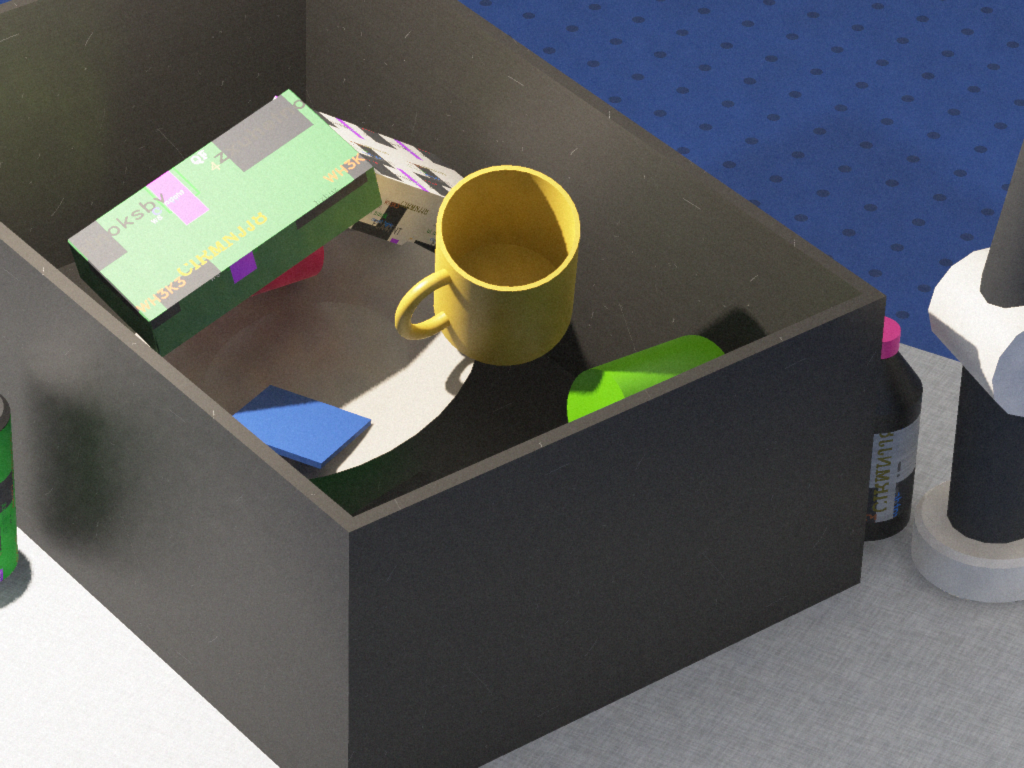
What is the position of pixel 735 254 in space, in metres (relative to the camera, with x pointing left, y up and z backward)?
(-0.140, 0.081, -2.673)

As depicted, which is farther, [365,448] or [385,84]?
[385,84]

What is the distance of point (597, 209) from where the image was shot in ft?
9.128

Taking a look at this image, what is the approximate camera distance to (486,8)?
446.2 cm

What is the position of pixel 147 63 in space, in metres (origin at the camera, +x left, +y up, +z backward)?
(0.250, 0.219, -2.925)

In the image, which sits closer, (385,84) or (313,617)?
(313,617)

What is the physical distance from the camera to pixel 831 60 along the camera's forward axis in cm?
439.4

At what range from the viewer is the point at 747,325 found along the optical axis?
8.824 feet

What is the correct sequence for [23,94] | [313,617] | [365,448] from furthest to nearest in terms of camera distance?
1. [23,94]
2. [365,448]
3. [313,617]

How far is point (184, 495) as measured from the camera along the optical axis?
2523 mm

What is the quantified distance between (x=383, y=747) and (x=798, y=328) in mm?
352

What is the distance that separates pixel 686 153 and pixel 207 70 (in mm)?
1335

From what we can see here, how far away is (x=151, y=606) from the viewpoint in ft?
8.568

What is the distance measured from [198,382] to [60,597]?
165mm

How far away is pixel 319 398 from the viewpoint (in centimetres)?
269.2

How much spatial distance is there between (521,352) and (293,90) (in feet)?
1.466

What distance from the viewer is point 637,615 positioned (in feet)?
8.452
